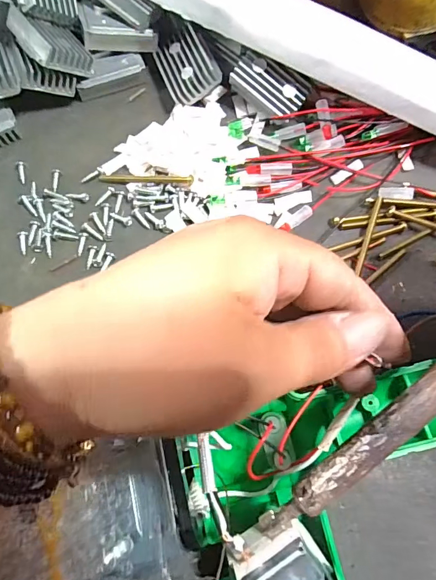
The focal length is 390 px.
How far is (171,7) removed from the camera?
228mm

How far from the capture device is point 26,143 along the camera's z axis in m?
0.24

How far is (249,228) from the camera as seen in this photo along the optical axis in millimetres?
121

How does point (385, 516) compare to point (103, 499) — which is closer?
point (103, 499)

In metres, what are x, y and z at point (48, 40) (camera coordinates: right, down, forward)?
(-0.095, -0.140, 0.221)

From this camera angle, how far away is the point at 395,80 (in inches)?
8.39

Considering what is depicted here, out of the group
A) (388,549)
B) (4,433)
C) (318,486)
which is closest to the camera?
(4,433)

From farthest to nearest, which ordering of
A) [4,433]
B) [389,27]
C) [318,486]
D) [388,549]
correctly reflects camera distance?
[389,27] > [388,549] > [318,486] > [4,433]

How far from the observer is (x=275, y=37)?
0.22 metres

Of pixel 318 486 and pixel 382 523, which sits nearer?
pixel 318 486

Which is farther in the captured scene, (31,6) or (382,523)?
(31,6)

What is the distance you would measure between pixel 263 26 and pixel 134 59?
8.5 centimetres

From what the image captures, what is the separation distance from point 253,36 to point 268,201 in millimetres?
91

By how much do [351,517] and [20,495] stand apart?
0.472 ft

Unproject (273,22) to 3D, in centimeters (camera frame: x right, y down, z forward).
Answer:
(3.0, -14.6, 21.6)

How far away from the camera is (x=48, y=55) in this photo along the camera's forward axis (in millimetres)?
218

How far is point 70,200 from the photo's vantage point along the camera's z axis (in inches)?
9.12

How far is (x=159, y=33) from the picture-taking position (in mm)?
248

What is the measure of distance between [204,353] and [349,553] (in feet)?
0.47

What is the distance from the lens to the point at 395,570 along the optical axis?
17.4 cm

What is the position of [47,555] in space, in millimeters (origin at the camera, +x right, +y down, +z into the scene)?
(-67, 105, 156)

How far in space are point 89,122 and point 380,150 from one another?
18.4 centimetres

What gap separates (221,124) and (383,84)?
0.311 ft
